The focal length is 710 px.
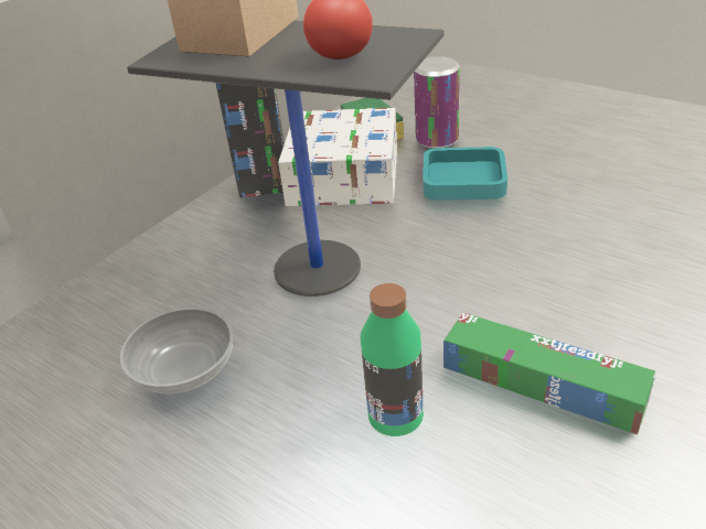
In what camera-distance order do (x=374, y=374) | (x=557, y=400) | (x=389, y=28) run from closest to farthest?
(x=374, y=374) → (x=557, y=400) → (x=389, y=28)

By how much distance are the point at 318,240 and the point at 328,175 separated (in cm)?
14.8

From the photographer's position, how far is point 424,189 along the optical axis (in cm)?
96.8

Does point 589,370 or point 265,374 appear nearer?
point 589,370

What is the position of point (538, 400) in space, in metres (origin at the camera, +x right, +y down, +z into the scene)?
(0.176, 0.129, 0.670)

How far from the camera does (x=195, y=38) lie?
2.270 feet

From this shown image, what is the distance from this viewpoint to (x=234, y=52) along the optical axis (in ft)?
2.25

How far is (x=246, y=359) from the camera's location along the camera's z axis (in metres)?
0.75

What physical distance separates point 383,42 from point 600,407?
1.300 feet

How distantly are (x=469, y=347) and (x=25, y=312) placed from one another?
1.726 ft

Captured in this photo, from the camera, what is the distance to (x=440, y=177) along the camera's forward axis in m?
1.00

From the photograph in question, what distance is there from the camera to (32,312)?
0.84m

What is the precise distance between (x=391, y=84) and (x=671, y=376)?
0.39 m

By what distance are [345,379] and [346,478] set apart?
11.8 centimetres

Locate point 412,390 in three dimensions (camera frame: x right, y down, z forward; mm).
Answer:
(52, 111, 622)

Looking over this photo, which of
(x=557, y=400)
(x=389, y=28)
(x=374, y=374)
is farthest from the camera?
(x=389, y=28)

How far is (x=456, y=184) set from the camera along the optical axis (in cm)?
94.7

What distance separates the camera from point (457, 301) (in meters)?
0.79

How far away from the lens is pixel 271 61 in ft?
2.20

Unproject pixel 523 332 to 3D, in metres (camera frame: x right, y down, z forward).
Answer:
(0.166, 0.066, 0.691)

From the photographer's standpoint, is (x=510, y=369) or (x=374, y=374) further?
(x=510, y=369)

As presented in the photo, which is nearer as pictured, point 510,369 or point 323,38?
point 323,38

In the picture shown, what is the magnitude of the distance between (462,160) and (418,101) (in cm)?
10.9
